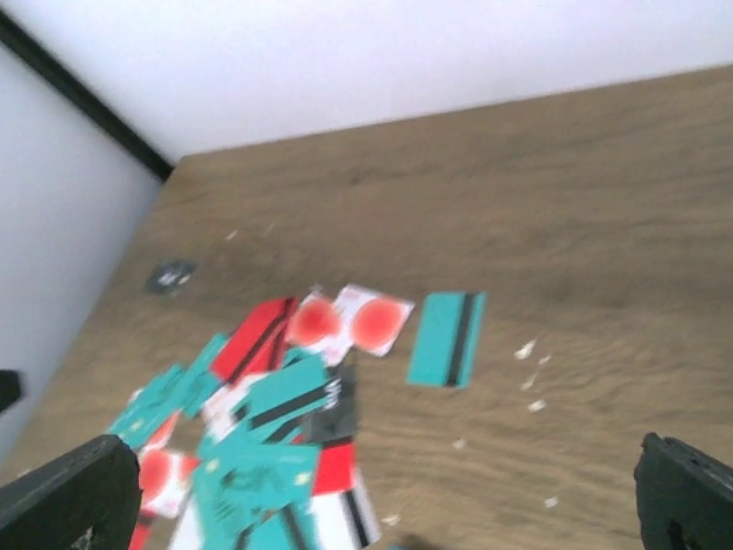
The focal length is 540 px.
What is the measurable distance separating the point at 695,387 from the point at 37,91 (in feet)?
2.82

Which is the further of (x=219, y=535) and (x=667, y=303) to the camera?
(x=219, y=535)

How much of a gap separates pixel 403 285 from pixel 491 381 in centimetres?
13.4

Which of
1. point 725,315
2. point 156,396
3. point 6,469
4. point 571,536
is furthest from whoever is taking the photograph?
point 6,469

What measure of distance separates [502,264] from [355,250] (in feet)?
0.54

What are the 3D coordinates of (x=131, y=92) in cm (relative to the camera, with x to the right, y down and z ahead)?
(-33.9, -26.3, 77.7)

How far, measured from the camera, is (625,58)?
492mm

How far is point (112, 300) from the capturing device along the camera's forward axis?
0.74 m

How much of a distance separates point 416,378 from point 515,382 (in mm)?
83

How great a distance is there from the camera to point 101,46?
70.7cm

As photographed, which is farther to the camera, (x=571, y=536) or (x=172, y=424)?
(x=172, y=424)

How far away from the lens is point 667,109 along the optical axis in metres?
0.47

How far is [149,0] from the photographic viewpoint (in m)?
0.61

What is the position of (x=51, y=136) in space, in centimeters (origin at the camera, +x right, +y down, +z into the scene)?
(-45.2, -19.8, 77.3)

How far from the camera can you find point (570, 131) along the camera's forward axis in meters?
0.51

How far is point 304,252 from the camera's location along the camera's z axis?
0.60m

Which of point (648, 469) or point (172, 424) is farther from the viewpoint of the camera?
point (172, 424)

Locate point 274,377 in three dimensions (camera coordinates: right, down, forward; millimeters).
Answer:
(-89, 99, 520)

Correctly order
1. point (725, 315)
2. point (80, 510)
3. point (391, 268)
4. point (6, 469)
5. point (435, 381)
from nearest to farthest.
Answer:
1. point (80, 510)
2. point (725, 315)
3. point (435, 381)
4. point (391, 268)
5. point (6, 469)

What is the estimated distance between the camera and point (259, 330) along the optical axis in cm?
56.6

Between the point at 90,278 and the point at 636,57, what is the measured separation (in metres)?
0.78

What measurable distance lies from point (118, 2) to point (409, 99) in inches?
14.09

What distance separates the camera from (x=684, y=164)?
0.43 m
